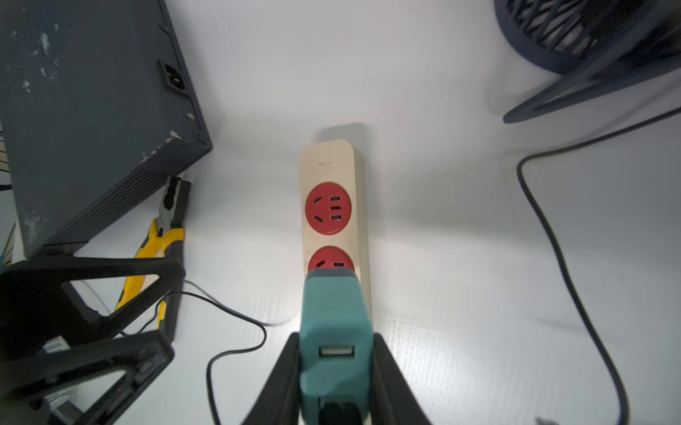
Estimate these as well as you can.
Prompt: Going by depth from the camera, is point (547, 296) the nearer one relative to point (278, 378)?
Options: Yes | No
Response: No

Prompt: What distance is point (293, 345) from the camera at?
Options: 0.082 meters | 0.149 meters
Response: 0.082 meters

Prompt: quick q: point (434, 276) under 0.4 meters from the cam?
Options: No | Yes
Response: Yes

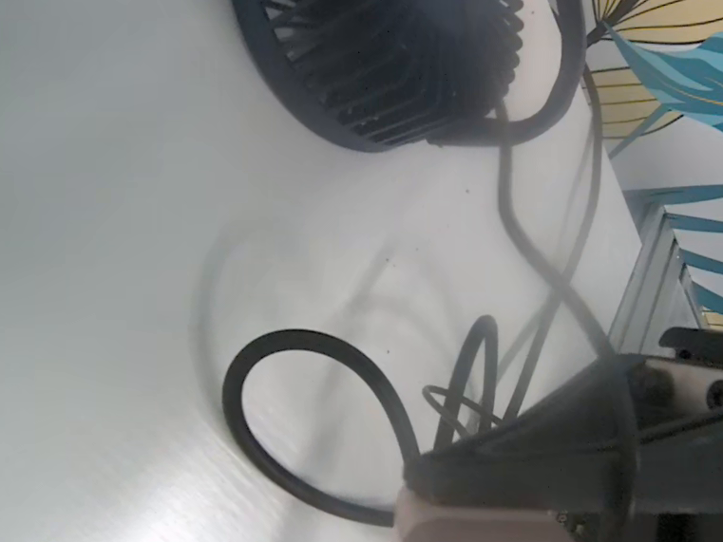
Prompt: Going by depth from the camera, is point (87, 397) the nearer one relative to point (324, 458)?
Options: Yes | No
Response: Yes

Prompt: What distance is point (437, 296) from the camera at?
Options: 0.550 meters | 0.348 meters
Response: 0.348 meters

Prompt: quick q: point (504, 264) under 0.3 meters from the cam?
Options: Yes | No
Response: No

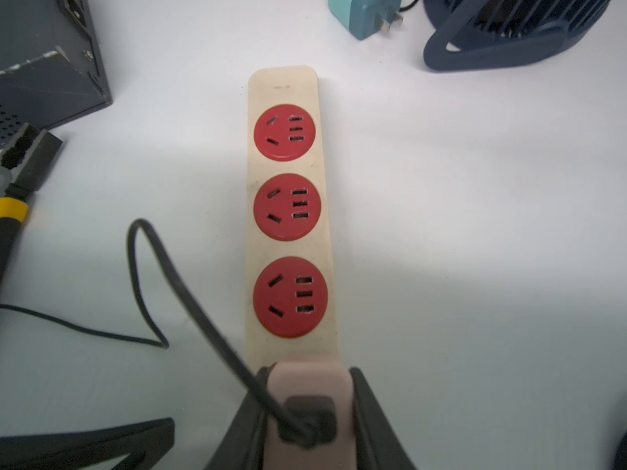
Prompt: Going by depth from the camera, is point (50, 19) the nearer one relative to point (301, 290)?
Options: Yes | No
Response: No

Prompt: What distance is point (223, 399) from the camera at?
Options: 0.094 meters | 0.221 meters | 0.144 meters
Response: 0.144 meters

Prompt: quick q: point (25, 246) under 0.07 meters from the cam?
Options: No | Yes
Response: No

